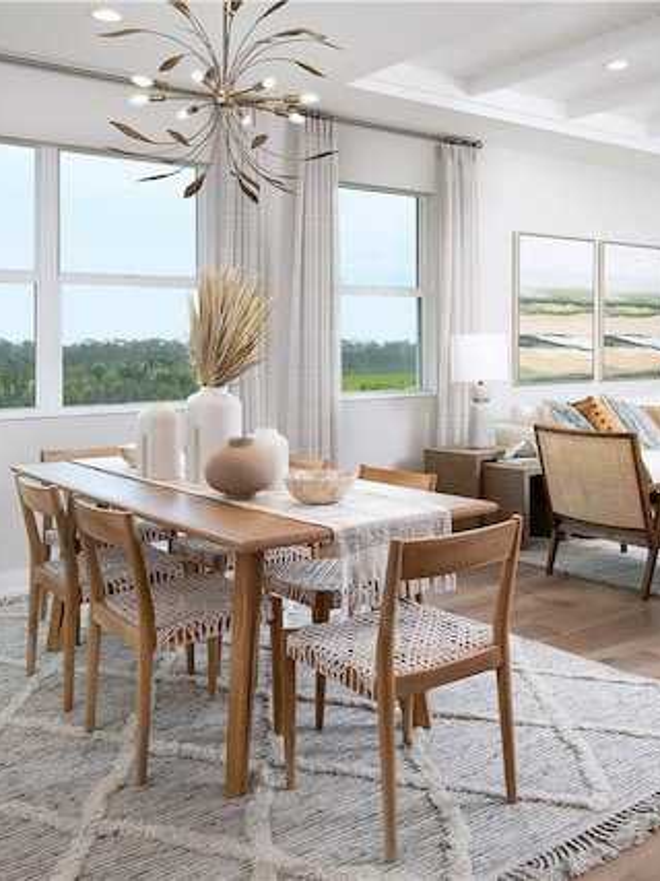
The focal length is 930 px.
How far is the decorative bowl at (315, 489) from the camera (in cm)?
276.4
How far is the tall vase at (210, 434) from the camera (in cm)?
311.9
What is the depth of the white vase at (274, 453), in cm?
302.1
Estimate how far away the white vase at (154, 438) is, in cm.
326.2
